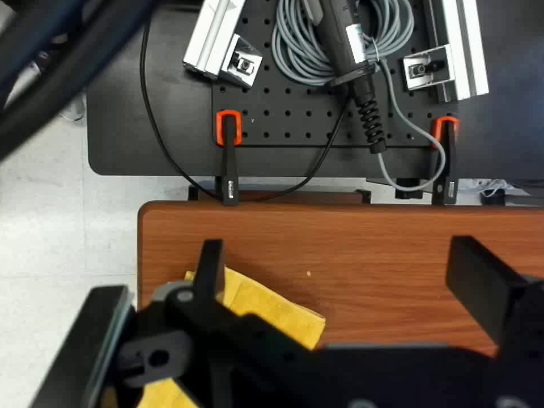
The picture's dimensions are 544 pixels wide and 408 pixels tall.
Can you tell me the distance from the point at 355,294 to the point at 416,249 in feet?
0.306

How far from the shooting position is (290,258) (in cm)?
49.1

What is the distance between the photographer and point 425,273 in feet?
1.704

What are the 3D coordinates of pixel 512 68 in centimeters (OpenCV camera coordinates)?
(31.2, -17.7, 54.5)

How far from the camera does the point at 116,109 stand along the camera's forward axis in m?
0.474

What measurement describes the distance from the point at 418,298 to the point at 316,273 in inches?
5.36

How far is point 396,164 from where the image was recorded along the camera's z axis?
0.533 meters

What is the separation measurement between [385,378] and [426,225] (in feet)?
1.500

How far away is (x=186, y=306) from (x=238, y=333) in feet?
0.077

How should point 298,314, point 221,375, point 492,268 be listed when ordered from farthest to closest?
point 298,314 → point 492,268 → point 221,375

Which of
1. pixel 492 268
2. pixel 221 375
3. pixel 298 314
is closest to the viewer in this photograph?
pixel 221 375

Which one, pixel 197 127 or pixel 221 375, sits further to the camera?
pixel 197 127

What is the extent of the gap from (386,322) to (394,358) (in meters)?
0.454

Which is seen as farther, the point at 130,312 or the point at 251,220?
the point at 251,220

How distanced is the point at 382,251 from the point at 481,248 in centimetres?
36.9

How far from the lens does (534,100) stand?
55.6cm

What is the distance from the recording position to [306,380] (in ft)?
0.249

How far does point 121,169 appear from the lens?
48.2cm

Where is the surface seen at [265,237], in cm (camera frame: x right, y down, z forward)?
(-0.8, 3.9, 48.4)

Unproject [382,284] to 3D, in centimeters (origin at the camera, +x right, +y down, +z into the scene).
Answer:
(13.5, 9.9, 51.2)

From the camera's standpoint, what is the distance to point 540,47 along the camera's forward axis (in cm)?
54.6

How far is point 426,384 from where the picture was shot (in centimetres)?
8.5

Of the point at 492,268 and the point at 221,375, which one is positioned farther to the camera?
the point at 492,268
